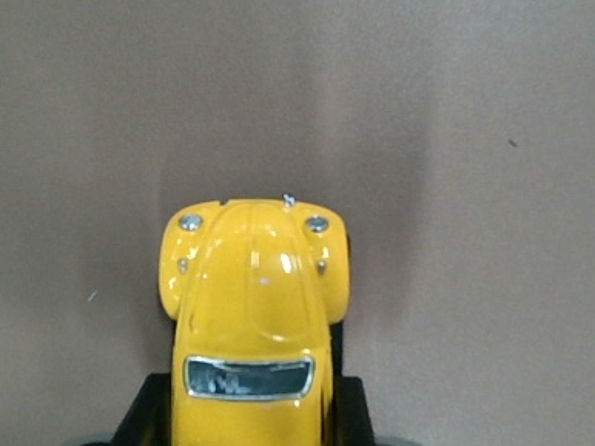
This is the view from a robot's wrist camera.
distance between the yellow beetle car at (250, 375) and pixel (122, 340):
0.052 meters
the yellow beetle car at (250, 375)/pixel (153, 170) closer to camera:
the yellow beetle car at (250, 375)
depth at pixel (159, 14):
0.153 meters
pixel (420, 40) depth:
0.154 meters
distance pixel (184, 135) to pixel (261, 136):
0.021 meters
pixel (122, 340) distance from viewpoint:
0.167 meters
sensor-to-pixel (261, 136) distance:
0.158 meters
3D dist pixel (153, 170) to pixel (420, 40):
0.078 meters
